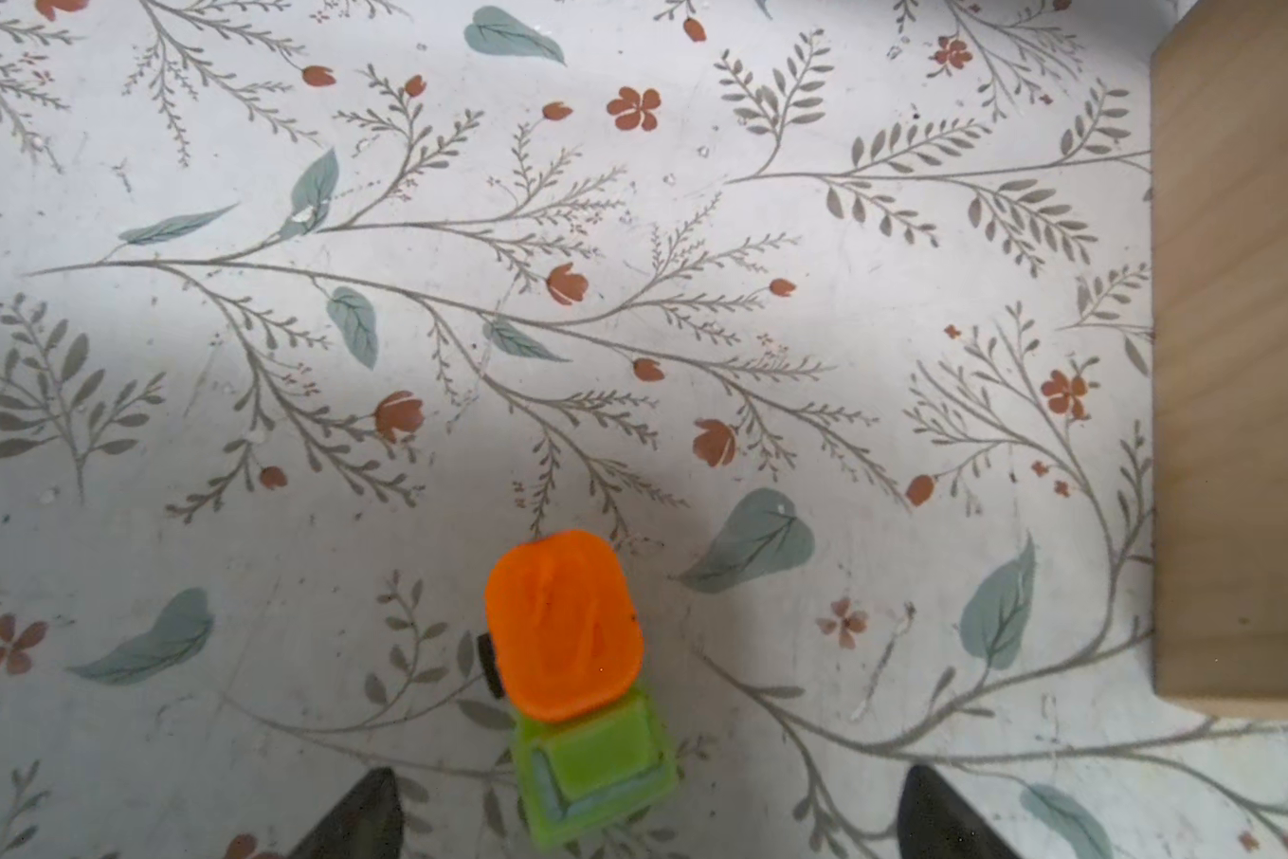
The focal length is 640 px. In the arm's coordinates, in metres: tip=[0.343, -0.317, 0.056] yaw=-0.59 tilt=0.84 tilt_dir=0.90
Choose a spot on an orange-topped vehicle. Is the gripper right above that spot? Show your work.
Orange-topped vehicle: at (561, 643)
Going straight down, the gripper lands at: (634, 797)
Offset right in the image ≈ -0.013 m
Offset up in the image ≈ 0.023 m
Image right, in the arm's axes = (cos(yaw), sin(yaw)) = (cos(-0.59), sin(-0.59)) = (0.831, -0.556)
Image up, in the arm's axes = (-sin(yaw), cos(yaw)) = (0.556, 0.831)
Move = offset right × image right + offset up × image up = -0.013 × (0.831, -0.556) + 0.023 × (0.556, 0.831) = (0.002, 0.026) m
Goal = tip + move = (0.343, -0.317) + (0.002, 0.026) = (0.345, -0.291) m
Length of the move = √(0.002² + 0.026²) = 0.026 m
Lined up (within 0.02 m)? 0.026 ≥ 0.02, so no
